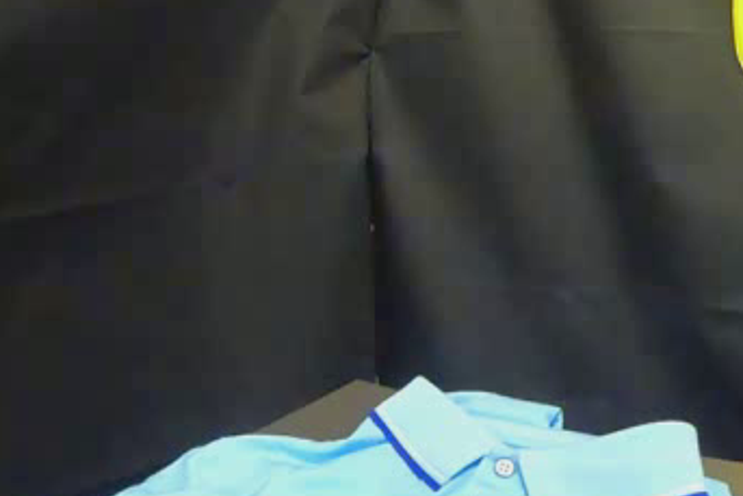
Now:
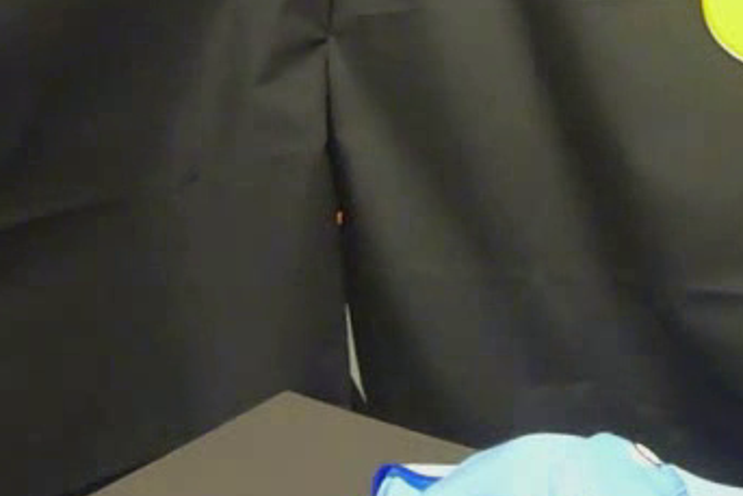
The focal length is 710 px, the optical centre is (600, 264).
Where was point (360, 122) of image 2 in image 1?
[399, 136]
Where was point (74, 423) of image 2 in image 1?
[97, 420]
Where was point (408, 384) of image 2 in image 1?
hidden
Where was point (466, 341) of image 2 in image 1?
[495, 353]
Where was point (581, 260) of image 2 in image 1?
[606, 279]
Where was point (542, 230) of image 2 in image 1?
[570, 249]
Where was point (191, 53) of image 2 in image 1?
[240, 57]
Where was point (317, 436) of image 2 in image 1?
hidden
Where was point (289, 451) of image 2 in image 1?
hidden
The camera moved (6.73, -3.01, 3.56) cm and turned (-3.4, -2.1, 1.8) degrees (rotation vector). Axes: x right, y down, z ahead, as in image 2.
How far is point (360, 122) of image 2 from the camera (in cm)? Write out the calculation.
Same point in image 1: (399, 136)
Lens distortion: too large to triangulate
Depth by eye ≈ 88.0 cm
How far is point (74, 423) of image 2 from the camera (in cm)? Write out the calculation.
Same point in image 1: (97, 420)
Lens distortion: too large to triangulate
Depth by eye ≈ 63.3 cm
